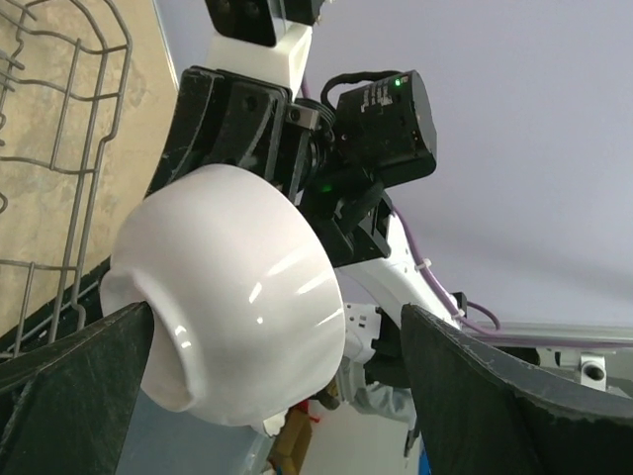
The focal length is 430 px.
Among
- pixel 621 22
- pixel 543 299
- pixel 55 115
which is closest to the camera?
pixel 55 115

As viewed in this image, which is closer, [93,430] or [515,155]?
[93,430]

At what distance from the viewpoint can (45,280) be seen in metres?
0.450

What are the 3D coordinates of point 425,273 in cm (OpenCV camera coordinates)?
(11.1, 3.7, 44.2)

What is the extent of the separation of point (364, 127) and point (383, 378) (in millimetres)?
346

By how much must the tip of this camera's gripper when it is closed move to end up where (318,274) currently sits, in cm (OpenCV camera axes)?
(1.5, -1.2, 0.4)

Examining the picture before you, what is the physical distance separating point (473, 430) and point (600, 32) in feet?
2.130

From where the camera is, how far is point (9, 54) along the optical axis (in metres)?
0.415

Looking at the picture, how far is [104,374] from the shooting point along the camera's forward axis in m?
0.106

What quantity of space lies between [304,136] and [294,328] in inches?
4.78

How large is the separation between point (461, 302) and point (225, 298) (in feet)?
1.385

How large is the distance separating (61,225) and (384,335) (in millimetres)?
397

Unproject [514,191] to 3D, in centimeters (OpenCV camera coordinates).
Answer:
(30.7, -7.1, 67.5)

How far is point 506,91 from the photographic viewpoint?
2.025 feet

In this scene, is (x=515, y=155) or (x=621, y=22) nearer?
(x=621, y=22)

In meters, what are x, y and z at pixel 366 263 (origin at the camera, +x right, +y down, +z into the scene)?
(0.043, 0.023, 0.373)

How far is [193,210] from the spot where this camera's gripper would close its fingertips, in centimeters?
4.5

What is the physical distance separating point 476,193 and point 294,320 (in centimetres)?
61.1

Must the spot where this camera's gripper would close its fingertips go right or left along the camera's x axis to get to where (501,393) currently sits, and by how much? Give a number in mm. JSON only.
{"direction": "right", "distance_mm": 47}

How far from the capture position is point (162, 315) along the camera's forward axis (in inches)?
5.47

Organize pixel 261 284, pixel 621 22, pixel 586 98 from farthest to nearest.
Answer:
pixel 586 98
pixel 621 22
pixel 261 284

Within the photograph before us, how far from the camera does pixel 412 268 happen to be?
417 mm

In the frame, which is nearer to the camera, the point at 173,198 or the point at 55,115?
the point at 173,198

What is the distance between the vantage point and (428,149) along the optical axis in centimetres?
28.9

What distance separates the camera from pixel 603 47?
0.565 metres

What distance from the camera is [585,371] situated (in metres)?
0.699

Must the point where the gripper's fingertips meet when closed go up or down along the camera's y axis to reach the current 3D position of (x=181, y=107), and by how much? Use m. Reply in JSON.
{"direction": "up", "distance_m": 0.092}
